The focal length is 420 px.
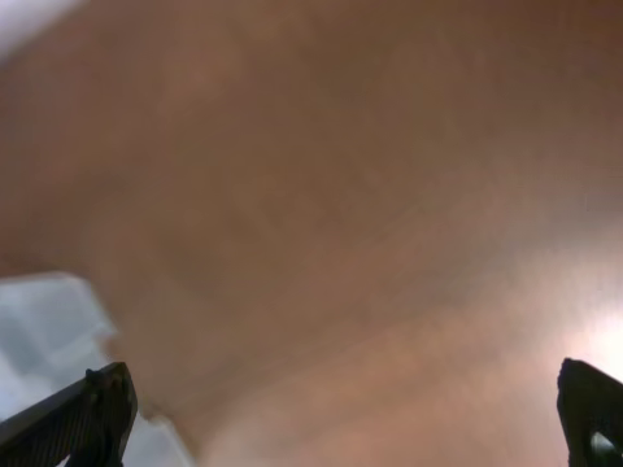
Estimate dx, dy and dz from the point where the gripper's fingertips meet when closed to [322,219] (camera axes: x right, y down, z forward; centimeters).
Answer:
(0.4, -4.6, 26.6)

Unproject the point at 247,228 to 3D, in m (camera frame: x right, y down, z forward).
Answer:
(-0.056, -0.004, 0.373)

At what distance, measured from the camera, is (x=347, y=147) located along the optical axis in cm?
34.8

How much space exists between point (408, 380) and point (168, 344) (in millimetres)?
225

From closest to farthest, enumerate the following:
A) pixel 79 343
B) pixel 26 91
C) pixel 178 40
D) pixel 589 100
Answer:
pixel 589 100, pixel 178 40, pixel 26 91, pixel 79 343

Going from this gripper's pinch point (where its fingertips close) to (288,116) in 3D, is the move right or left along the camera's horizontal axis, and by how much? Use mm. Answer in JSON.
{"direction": "left", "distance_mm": 24}

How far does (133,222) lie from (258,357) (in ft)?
0.550

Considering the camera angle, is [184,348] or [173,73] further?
[184,348]

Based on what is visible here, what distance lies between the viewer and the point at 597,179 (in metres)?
0.319

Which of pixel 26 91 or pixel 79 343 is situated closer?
pixel 26 91

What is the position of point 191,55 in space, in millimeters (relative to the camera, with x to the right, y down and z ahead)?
(-100, -150, 357)

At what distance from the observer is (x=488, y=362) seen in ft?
1.170

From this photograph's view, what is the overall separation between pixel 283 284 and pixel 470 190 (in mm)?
179

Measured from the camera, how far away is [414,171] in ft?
1.122

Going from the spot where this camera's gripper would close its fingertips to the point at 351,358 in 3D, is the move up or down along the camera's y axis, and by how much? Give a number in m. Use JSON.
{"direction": "down", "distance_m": 0.078}

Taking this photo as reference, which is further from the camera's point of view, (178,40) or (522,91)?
(178,40)

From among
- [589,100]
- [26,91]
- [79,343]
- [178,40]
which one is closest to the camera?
[589,100]

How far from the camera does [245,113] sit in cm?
35.7

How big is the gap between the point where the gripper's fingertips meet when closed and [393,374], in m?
0.300

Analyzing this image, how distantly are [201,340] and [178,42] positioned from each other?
0.863ft

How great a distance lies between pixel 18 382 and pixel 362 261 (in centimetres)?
36.8

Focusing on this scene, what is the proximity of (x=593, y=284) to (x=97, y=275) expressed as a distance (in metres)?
0.438

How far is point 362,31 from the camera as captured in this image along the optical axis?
0.332 metres

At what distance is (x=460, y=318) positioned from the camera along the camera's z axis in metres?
0.355

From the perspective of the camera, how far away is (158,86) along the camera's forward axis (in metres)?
0.366

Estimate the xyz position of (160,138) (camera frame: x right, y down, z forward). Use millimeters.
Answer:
(-131, -83, 373)

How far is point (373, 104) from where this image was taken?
0.339 meters
